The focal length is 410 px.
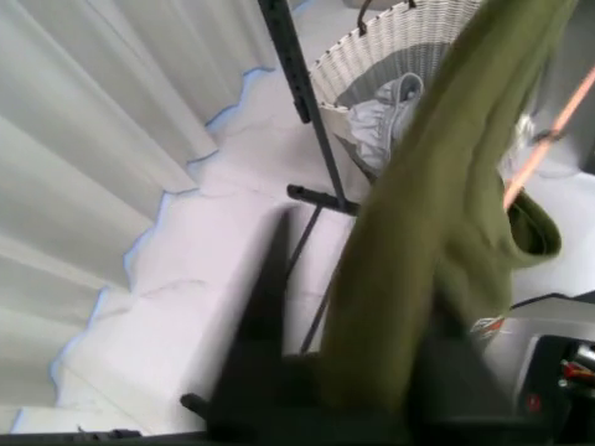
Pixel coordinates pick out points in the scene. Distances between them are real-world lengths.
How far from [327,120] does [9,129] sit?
2.451 feet

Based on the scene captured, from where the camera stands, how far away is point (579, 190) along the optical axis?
1140 millimetres

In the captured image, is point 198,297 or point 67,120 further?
point 198,297

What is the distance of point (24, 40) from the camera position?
88.4 cm

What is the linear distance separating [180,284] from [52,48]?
2.468ft

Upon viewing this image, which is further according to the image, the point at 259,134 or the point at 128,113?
the point at 259,134

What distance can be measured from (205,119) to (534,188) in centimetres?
113.9

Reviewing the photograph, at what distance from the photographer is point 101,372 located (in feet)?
4.134

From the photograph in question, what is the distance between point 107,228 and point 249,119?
660mm

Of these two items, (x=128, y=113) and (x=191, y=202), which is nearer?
(x=128, y=113)

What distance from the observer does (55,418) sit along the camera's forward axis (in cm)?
123.1

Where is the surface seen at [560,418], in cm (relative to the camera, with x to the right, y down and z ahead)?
(49.1, 36.4, 73.5)

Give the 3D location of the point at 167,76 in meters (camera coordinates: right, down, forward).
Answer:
(-0.394, -0.449, 1.223)

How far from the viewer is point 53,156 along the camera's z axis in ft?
3.407

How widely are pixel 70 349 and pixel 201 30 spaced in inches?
44.89

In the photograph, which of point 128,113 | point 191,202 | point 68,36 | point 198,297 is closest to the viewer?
point 68,36

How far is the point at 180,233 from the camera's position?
1.416m

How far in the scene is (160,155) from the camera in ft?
4.238

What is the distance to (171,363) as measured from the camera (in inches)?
47.87

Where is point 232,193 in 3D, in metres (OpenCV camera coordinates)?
(-0.230, -0.103, 1.432)

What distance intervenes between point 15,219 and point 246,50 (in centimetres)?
99.7

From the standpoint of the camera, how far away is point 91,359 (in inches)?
50.69

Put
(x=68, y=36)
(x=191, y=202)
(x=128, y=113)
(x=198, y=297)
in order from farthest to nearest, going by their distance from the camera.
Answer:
(x=191, y=202) → (x=198, y=297) → (x=128, y=113) → (x=68, y=36)
